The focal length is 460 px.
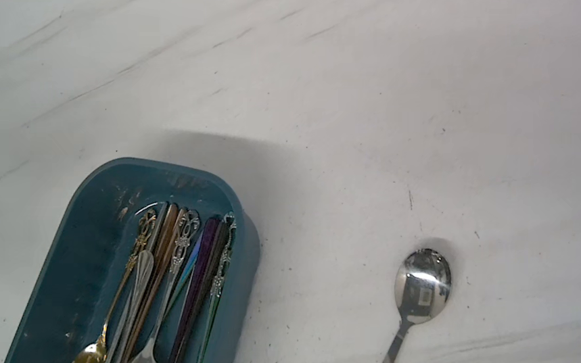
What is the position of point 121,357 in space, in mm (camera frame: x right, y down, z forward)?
(-135, 130, 373)

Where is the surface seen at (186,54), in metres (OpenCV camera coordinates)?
(-0.111, -0.127, 0.475)

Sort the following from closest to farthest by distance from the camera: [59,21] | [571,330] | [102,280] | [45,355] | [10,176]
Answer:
1. [571,330]
2. [45,355]
3. [102,280]
4. [10,176]
5. [59,21]

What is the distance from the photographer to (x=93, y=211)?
38.6 centimetres

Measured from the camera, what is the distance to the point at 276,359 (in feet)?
1.14

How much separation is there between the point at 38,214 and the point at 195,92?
7.92 inches

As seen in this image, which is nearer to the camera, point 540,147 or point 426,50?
point 540,147

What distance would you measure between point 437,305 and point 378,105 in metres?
0.16

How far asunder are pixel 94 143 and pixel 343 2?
0.953 feet

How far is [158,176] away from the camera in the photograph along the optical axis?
37.7cm

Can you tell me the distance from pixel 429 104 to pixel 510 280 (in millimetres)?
138

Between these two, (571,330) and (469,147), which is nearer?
(571,330)

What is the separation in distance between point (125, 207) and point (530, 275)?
32.8cm

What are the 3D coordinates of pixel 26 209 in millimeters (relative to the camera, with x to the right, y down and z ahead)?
(-278, 26, 482)

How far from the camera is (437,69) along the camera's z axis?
1.229 feet

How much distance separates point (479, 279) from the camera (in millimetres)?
318

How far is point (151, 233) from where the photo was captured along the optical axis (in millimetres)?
411

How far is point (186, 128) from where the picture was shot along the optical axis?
17.50 inches

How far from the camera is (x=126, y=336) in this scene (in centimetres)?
37.8

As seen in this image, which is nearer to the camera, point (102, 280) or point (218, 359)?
point (218, 359)

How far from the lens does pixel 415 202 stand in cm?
34.8

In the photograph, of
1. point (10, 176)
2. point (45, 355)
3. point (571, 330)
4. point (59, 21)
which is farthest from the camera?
point (59, 21)

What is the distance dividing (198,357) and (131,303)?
75 millimetres
